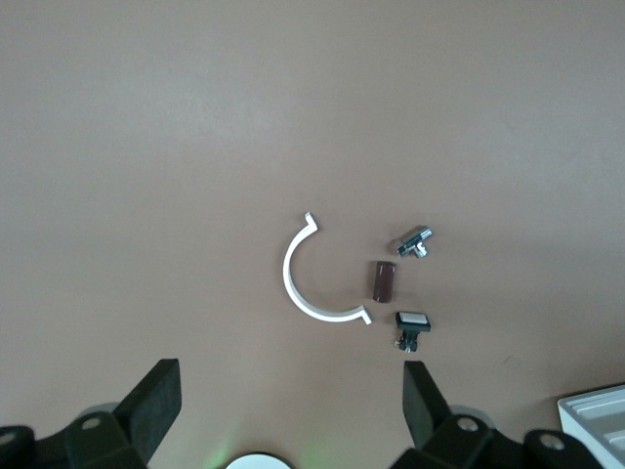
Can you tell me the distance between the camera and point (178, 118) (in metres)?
0.576

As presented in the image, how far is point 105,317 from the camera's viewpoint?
64.6 centimetres

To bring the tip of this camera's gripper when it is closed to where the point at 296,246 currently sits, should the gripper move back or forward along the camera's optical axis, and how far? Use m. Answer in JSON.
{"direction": "forward", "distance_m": 0.444}

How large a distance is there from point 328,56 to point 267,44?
9.2 cm

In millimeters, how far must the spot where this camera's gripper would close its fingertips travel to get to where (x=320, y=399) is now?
541

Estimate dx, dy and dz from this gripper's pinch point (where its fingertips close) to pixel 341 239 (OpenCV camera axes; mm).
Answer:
(51, -60, 439)

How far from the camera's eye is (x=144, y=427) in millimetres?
120

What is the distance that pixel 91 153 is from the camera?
59.2 centimetres

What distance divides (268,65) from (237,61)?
0.045 metres

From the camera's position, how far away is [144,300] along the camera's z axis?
25.07 inches

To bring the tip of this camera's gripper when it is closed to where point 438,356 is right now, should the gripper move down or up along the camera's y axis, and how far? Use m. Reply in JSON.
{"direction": "down", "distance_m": 0.135}

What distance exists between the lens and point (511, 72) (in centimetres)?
54.5

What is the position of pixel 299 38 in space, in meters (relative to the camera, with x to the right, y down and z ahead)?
(-0.024, -0.291, 0.547)

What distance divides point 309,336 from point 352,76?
1.365 feet

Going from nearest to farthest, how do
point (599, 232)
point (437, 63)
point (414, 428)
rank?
1. point (414, 428)
2. point (437, 63)
3. point (599, 232)

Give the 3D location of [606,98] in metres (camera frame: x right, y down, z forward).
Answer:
(0.424, -0.205, 0.547)

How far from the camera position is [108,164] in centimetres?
59.5

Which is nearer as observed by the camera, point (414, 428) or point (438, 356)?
point (414, 428)

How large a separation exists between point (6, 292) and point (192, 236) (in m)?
0.347

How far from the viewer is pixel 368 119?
1.856 ft

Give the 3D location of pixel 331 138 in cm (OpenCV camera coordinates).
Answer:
(2.4, -15.2, 57.3)

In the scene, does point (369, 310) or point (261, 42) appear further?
point (369, 310)

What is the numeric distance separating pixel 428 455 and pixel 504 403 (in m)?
0.676

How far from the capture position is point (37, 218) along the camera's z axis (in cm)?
61.6

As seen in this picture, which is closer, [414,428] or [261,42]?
[414,428]

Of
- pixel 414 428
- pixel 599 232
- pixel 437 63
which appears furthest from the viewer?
pixel 599 232

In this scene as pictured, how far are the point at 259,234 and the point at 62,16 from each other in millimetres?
431
